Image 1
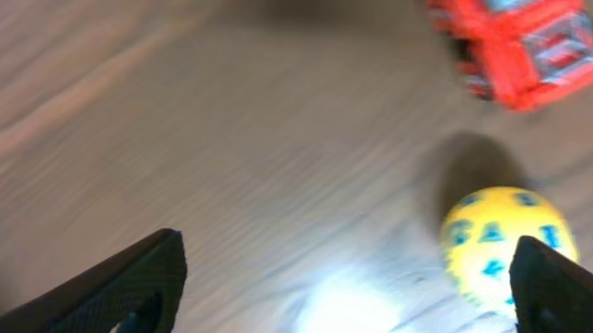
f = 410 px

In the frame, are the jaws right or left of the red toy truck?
left
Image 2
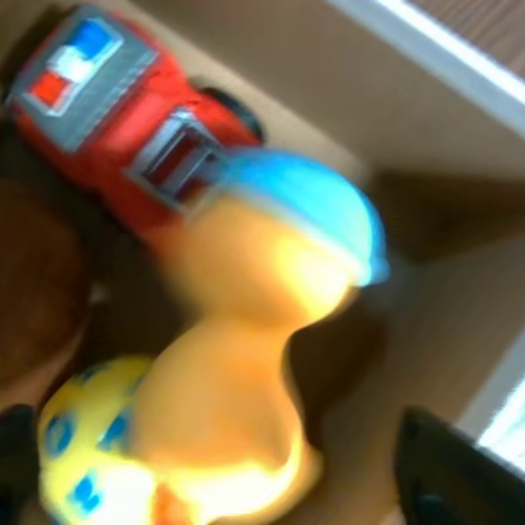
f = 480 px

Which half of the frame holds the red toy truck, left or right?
left
